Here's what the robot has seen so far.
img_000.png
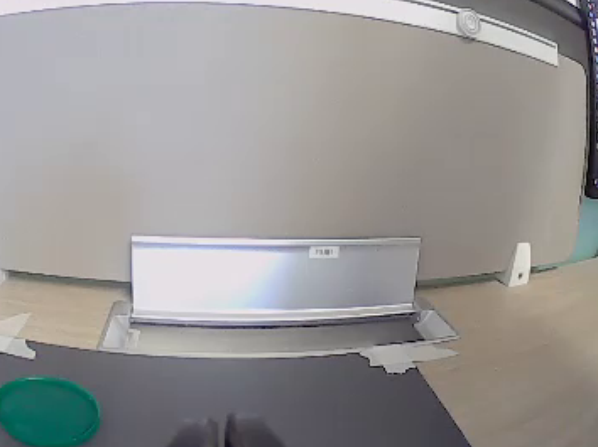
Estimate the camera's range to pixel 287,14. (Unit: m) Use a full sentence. Along the camera's viewing axis, pixel 287,14 is 0.439 m out.
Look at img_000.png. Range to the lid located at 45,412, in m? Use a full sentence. Measured from the camera, the lid located at 45,412 is 0.265 m away.
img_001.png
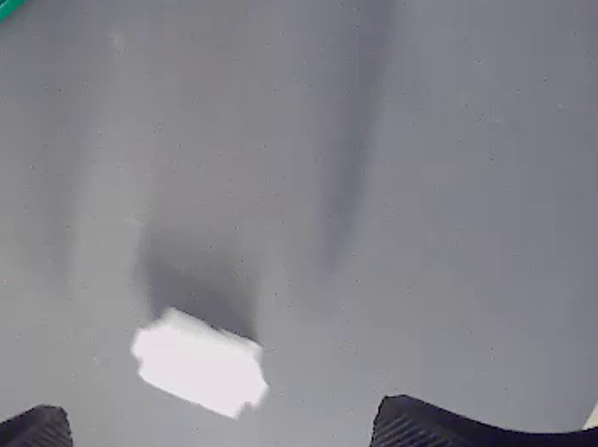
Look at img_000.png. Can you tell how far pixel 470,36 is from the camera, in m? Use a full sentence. The depth of pixel 470,36 is 0.477 m.
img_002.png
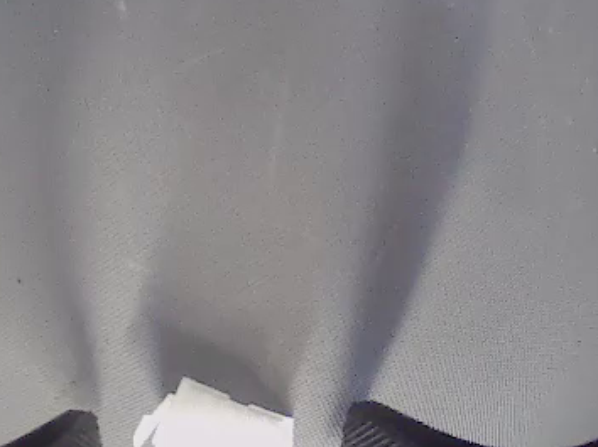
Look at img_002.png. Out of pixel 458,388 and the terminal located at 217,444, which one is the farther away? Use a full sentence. Between pixel 458,388 and the terminal located at 217,444, the greater distance from the camera belongs to pixel 458,388.
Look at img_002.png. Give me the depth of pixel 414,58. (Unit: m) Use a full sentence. Judging by eye, pixel 414,58 is 0.078 m from the camera.
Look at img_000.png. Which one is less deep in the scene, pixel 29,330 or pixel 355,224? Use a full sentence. In the comparison between pixel 29,330 and pixel 355,224, the closer to the camera is pixel 29,330.
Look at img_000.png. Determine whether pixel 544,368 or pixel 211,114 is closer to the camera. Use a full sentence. Pixel 544,368 and pixel 211,114 differ in depth, and the closer of them is pixel 544,368.
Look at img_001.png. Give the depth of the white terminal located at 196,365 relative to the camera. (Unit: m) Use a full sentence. The camera sees the white terminal located at 196,365 at a depth of 0.120 m.
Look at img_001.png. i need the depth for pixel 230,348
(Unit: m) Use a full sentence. The camera depth at pixel 230,348 is 0.119 m.
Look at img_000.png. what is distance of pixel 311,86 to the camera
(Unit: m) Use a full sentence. Pixel 311,86 lies at roughly 0.465 m from the camera.
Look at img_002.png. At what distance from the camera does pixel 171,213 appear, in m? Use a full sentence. Seen from the camera, pixel 171,213 lies at a depth of 0.081 m.
